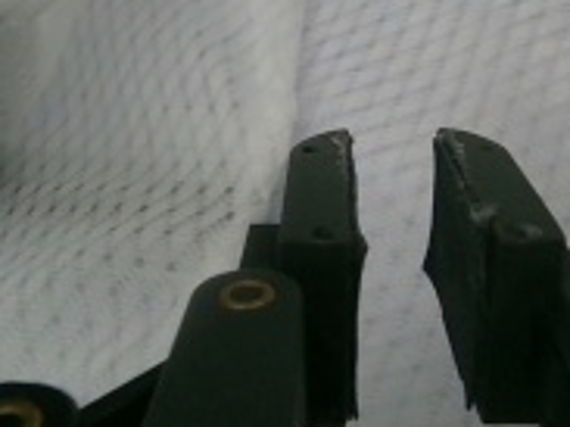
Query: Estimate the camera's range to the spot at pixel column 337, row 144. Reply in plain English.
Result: It's 98 millimetres away.
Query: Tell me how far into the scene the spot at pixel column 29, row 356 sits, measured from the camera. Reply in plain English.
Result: 143 millimetres.
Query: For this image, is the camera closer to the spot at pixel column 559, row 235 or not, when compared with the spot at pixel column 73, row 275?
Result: Yes.
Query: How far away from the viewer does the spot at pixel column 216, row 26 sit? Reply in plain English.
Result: 174 millimetres from the camera.
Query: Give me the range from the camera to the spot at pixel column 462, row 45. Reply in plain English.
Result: 157 millimetres from the camera.
